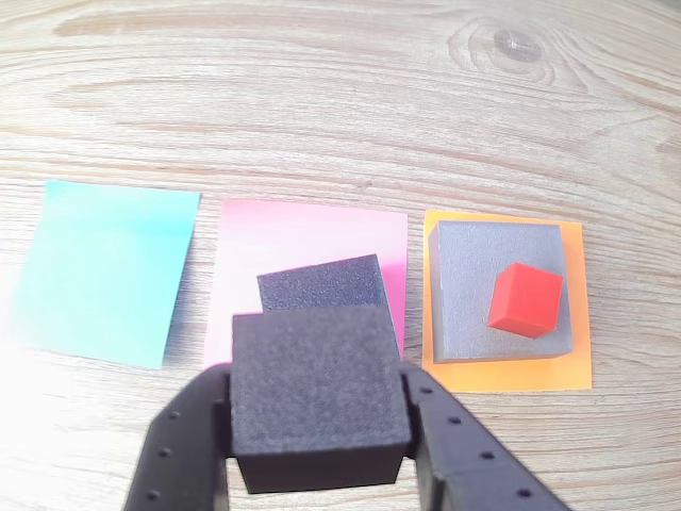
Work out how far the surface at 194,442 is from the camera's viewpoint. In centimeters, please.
It's roughly 9.0cm from the lens.
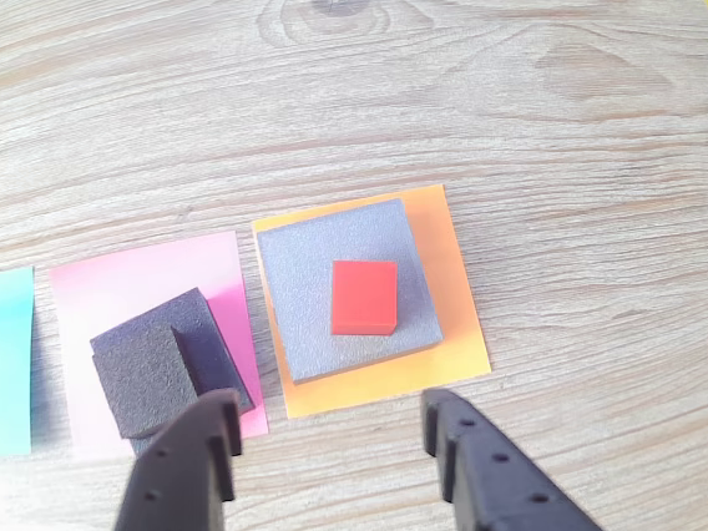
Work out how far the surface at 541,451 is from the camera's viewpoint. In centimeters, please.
It's roughly 27.5cm from the lens.
